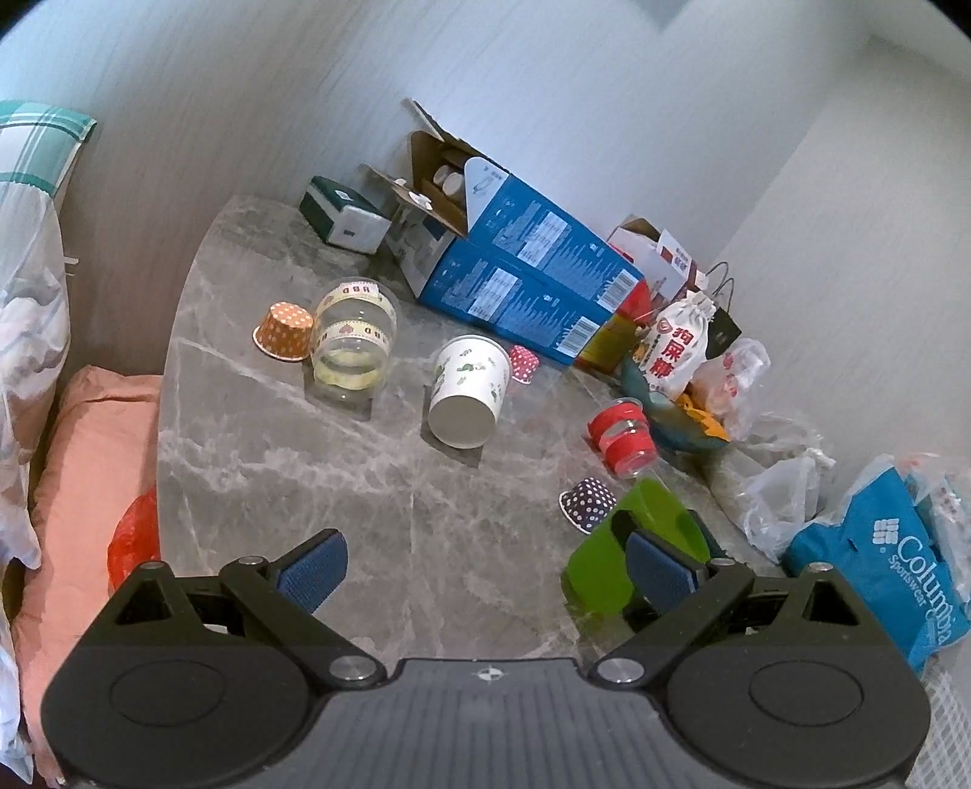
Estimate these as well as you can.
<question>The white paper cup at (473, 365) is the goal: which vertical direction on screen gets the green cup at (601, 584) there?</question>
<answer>Up</answer>
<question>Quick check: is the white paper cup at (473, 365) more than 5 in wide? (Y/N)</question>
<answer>N</answer>
